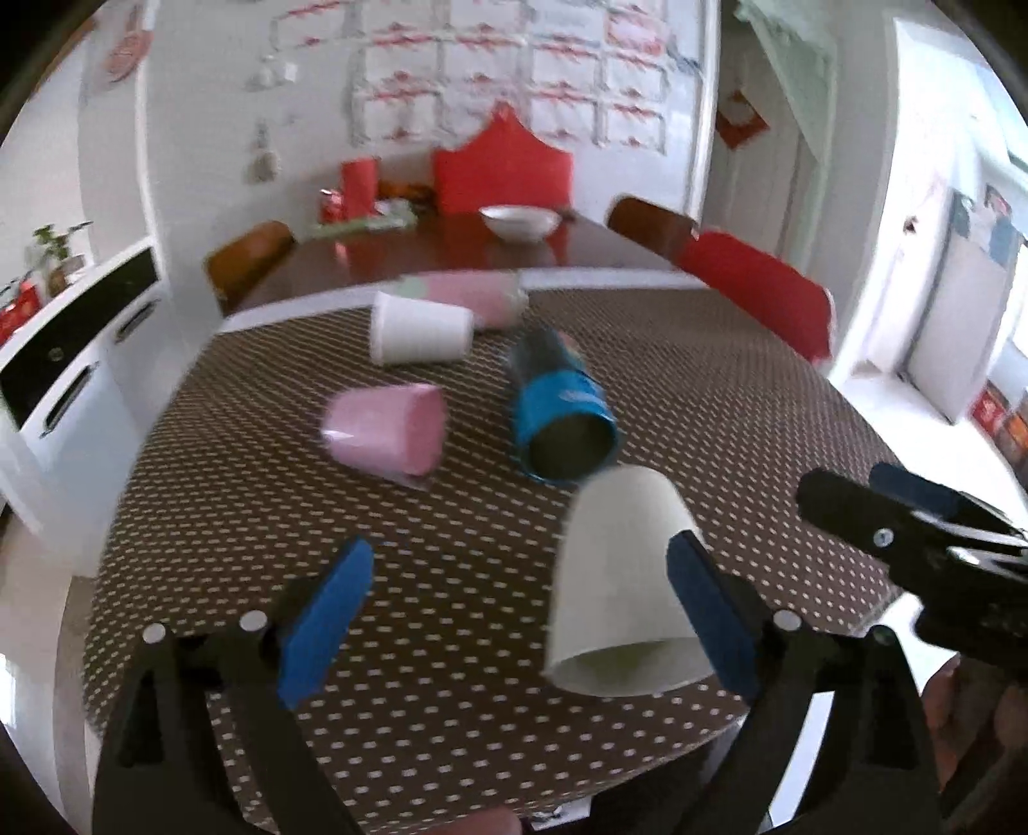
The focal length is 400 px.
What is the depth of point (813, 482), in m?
0.101
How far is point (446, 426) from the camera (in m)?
0.320
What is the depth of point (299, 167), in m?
0.946
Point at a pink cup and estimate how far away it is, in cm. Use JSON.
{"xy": [390, 430], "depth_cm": 23.3}
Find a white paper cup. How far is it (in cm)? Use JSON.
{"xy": [619, 636], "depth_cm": 12.6}
